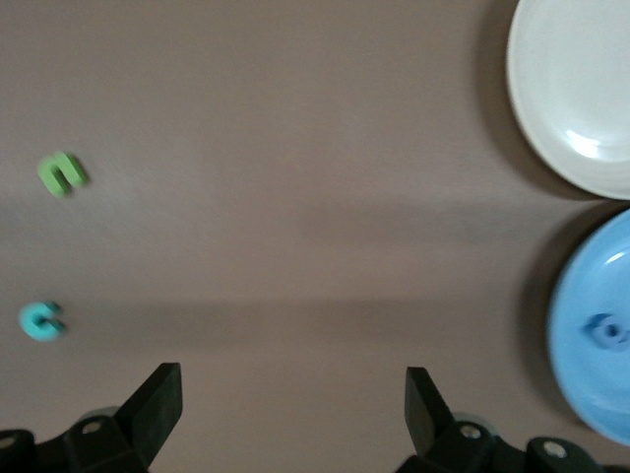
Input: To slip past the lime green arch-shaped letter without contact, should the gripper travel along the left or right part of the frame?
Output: right
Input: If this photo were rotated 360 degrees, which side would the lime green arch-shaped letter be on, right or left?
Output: left
